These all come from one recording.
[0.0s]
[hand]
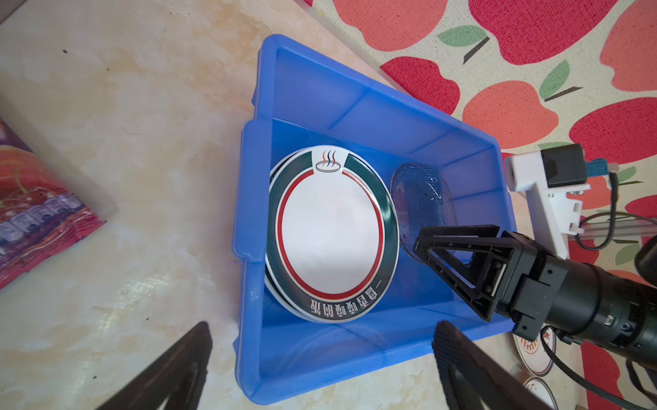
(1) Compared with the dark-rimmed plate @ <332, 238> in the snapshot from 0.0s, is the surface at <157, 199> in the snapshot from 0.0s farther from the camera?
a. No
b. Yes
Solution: a.
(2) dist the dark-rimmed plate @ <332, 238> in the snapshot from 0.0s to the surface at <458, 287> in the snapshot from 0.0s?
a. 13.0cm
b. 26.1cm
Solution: a.
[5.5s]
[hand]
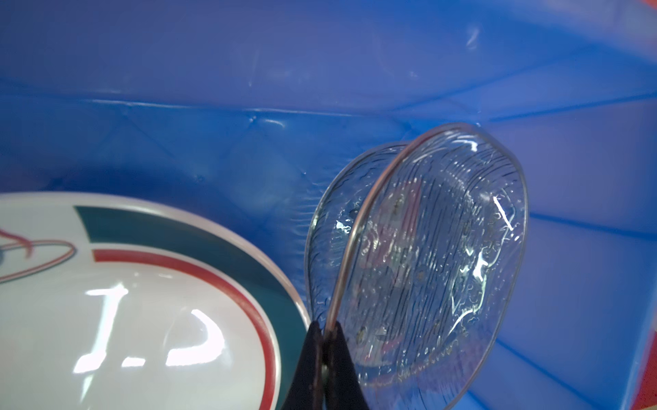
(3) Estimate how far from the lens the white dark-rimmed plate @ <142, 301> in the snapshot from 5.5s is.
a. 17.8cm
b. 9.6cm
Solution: b.
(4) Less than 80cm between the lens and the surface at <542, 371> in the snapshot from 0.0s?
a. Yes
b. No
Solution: a.
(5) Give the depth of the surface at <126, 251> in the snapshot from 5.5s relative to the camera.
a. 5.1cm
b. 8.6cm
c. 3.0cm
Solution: b.
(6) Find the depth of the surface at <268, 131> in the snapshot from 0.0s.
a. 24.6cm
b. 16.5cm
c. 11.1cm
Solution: b.
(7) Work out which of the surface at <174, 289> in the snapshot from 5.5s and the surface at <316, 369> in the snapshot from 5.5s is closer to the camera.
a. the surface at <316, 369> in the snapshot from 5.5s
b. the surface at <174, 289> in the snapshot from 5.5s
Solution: a.
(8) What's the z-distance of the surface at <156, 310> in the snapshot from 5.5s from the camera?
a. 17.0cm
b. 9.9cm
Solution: b.
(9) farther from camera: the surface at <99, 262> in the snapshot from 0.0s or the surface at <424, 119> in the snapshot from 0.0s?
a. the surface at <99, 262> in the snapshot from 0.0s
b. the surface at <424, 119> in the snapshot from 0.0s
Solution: b.
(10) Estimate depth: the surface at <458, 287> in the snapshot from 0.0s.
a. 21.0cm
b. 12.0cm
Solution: a.
